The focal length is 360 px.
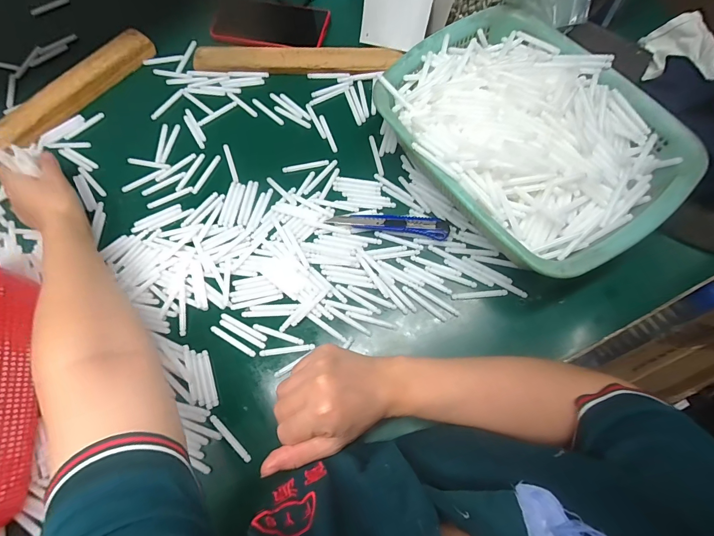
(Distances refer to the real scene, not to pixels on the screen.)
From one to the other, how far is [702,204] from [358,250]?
15.14 inches

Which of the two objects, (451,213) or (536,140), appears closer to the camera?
(536,140)

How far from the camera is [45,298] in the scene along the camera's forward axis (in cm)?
31.1

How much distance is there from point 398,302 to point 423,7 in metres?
0.36

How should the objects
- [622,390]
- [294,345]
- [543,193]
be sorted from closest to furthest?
1. [622,390]
2. [543,193]
3. [294,345]

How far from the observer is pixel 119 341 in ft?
0.95

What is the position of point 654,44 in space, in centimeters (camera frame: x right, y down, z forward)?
(37.6, -28.3, 43.7)

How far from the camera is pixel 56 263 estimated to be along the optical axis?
1.124ft

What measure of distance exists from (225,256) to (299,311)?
11.2 centimetres

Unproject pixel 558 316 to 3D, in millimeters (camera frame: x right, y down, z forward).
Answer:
(216, 52, 377)

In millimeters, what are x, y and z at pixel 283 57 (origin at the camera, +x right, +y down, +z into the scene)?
(-101, -291, 495)

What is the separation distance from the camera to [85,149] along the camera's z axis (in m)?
0.49

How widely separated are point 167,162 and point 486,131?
39.4 cm

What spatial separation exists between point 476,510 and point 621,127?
0.39m

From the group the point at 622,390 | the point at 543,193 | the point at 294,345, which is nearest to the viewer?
the point at 622,390

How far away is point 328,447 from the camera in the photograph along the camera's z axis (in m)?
0.29

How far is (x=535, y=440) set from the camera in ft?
0.93

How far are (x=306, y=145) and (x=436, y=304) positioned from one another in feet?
0.85

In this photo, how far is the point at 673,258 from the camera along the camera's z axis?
1.272 ft

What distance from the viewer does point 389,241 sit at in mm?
414

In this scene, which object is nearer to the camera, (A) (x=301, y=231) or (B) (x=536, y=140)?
(B) (x=536, y=140)

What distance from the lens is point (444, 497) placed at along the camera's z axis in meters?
0.21

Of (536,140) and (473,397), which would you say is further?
(536,140)
